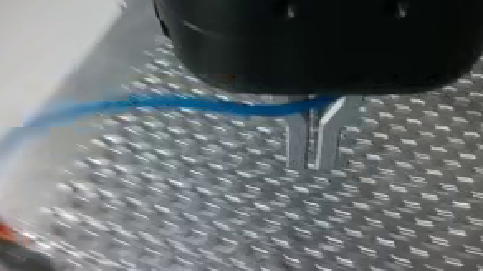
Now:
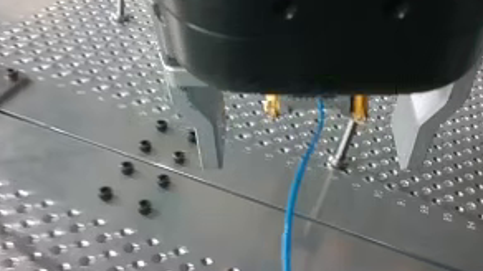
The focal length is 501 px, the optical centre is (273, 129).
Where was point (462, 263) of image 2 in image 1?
out of view
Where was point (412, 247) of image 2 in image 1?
out of view
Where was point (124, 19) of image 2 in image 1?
out of view
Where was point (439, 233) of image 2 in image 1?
out of view
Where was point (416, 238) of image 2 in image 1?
out of view
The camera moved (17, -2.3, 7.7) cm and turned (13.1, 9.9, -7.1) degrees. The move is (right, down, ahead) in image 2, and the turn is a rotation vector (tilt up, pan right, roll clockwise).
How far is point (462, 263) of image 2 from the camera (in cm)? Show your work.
Match in image 1: out of view, so can't triangulate
Depth by eye ≈ 39.2 cm
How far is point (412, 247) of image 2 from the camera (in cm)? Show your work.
Match in image 1: out of view, so can't triangulate
Depth by eye ≈ 39.5 cm
